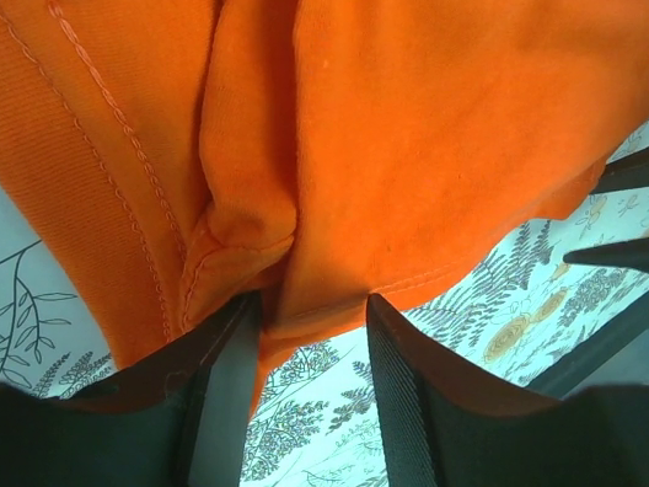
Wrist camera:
Guess how far the spot at pixel (272, 52) is from the lens. [mm] No need to be exact. Don't use digits. Answer: Ninety-seven millimetres.
How far away from the viewer does the spot at pixel (492, 397) sit (mm)? No need to be exact. Don't use digits. Answer: Seventy millimetres.
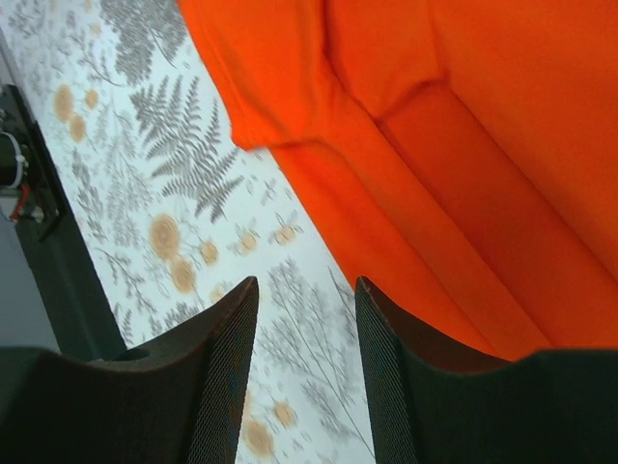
Guess how far the spot at pixel (146, 161) is from the lens. [mm] No need to be exact. Don't use digits. Answer: Three hundred forty-seven millimetres.
How far away from the viewer does the spot at pixel (318, 398) sit (mm)? No need to be exact. Don't use digits. Answer: Two hundred sixty-eight millimetres.
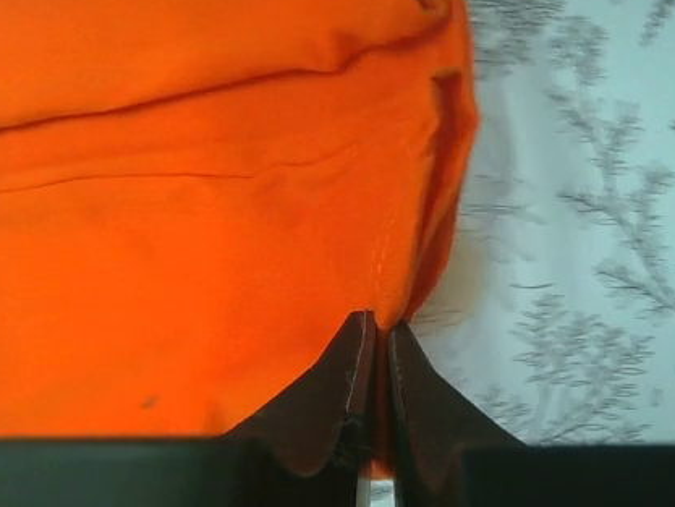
Guess how far the spot at pixel (269, 73) is from the lens. [mm] No need to be exact. Don't use digits. Answer: Two hundred ten millimetres.
How far away from the viewer does the spot at pixel (191, 370) sit (mm)? No need to be exact. Don't use digits. Answer: Two hundred twenty-one millimetres.
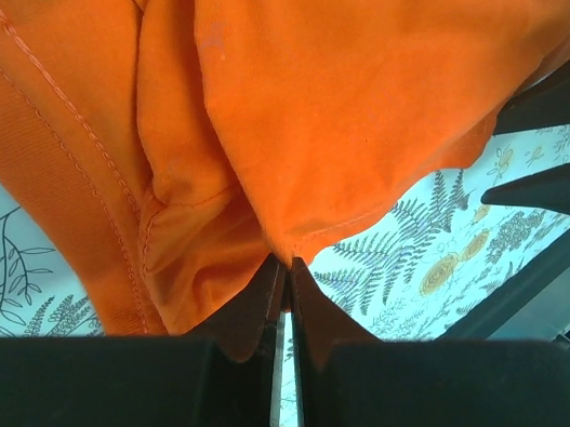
Guess how far the spot at pixel (155, 314) is from the lens. [mm] No need to be exact. Don't use digits. Answer: One hundred sixty-one millimetres.
How far away from the viewer does the spot at pixel (132, 75) sit (mm)? No need to be exact. Don't use digits. Answer: One hundred twelve millimetres.
